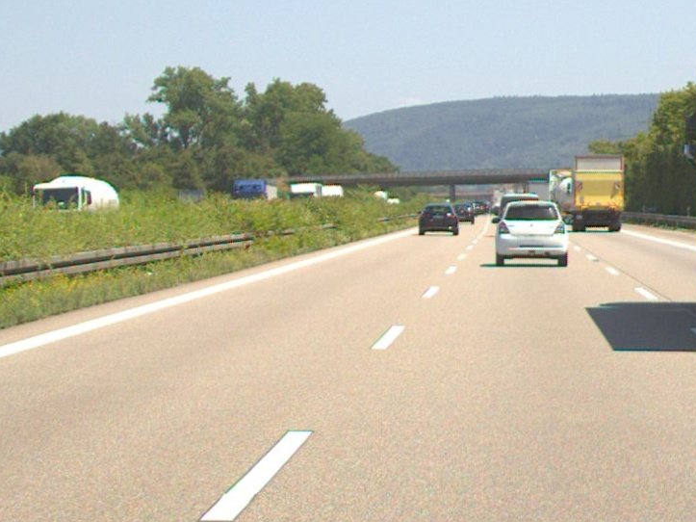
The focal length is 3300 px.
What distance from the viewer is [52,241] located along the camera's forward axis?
142 feet

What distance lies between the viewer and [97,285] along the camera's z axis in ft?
146

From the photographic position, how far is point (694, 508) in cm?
1606

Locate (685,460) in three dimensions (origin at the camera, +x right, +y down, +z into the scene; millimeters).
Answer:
(1956, 1152, 19054)

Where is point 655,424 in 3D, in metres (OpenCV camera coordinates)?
(2.05, 1.09, 22.00)

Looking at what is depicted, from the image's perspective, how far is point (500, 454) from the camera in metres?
19.5

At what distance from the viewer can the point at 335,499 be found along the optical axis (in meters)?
16.6

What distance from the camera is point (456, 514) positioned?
1586 centimetres

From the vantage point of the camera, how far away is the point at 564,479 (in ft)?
58.8

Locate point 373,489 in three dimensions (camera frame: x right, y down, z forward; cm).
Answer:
(13, 118, 1720)

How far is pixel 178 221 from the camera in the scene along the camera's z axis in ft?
194

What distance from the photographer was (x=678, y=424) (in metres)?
22.0
